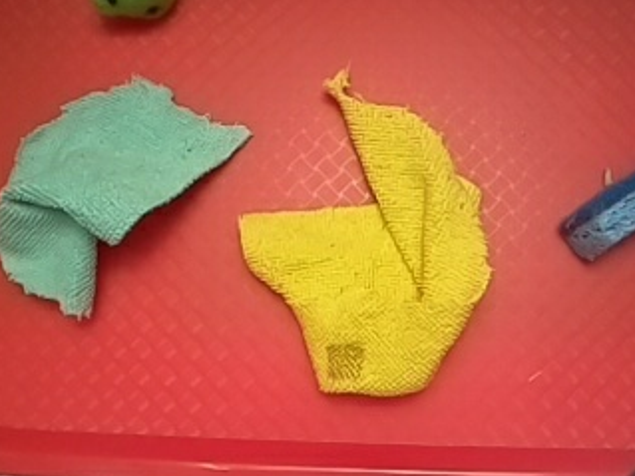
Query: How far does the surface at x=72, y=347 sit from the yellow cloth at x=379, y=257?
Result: 14.1 cm
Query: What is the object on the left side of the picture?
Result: It is a folded piece of teal-green fabric with frayed edges.
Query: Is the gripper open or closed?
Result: Can't tell; no gripper is visible
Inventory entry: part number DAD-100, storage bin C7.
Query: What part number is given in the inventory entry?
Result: DAD-100
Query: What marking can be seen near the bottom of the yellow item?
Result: There is a small darker square patch on it.
